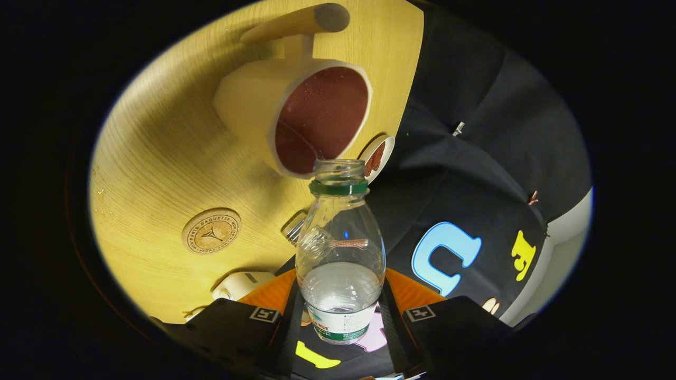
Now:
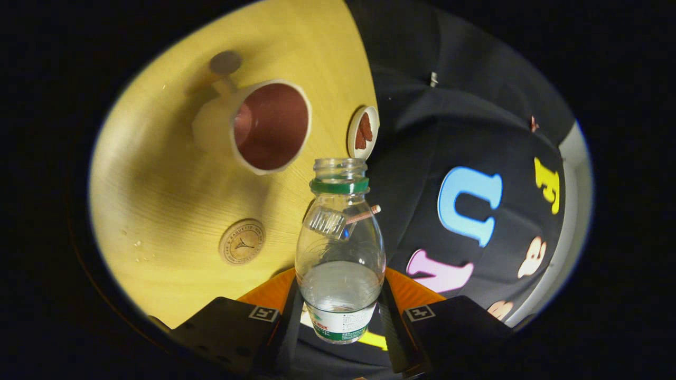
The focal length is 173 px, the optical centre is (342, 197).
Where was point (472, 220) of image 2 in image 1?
[441, 272]
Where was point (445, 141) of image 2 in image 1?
[444, 192]
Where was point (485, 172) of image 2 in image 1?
[468, 233]
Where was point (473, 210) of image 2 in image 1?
[445, 264]
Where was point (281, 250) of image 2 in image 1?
[249, 250]
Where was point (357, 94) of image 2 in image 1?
[386, 119]
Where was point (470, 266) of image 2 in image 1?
hidden
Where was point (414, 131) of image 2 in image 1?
[418, 174]
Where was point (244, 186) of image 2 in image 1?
[241, 176]
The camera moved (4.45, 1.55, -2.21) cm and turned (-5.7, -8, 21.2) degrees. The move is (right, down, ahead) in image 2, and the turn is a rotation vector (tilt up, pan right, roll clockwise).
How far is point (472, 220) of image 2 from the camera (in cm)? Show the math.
In image 1: (441, 272)
Lens distortion: too large to triangulate
Depth ≈ 51.9 cm
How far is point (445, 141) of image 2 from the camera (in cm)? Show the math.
In image 1: (444, 192)
Lens distortion: too large to triangulate
Depth ≈ 64.7 cm
